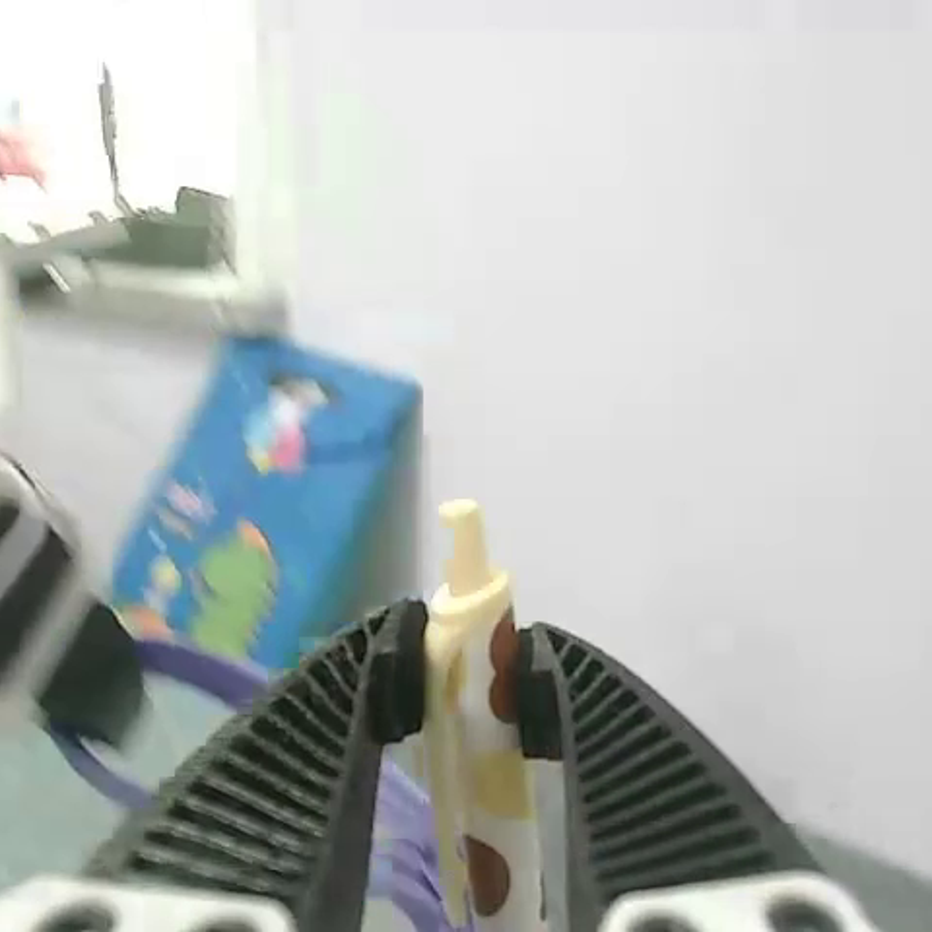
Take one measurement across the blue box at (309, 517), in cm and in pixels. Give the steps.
Real span ≈ 21.0 cm
Edge pixels: (164, 472), (414, 551)
Span in pixels = √((414 - 164)² + (551 - 472)²) = 262 px
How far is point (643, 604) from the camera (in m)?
0.571
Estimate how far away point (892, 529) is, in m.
0.479
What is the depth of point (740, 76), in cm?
47.5
